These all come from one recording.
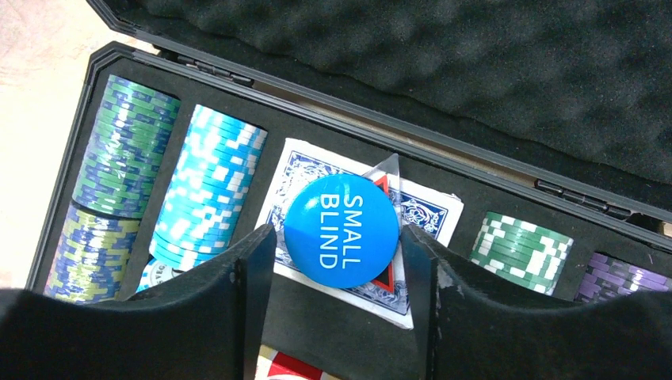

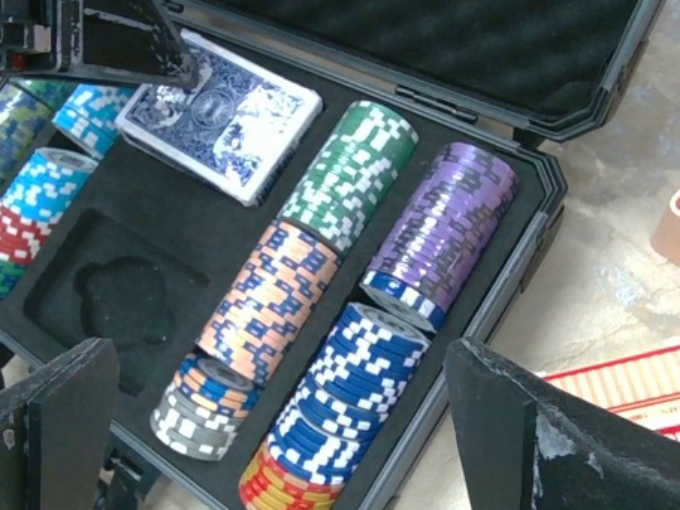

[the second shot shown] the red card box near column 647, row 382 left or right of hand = Right
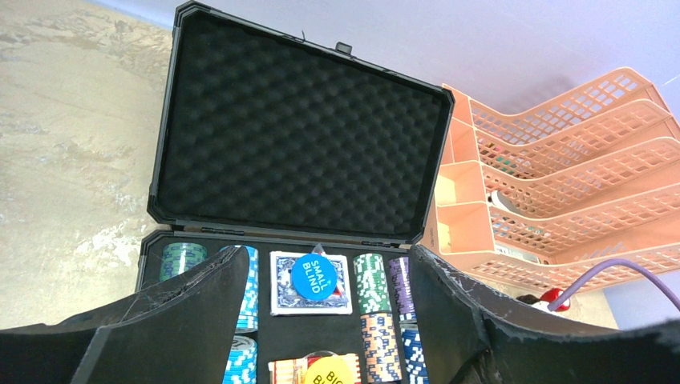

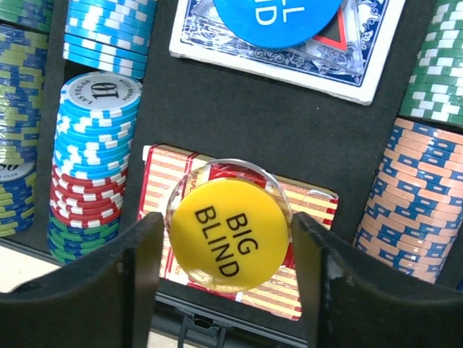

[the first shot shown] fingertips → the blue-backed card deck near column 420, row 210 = 4.0 cm
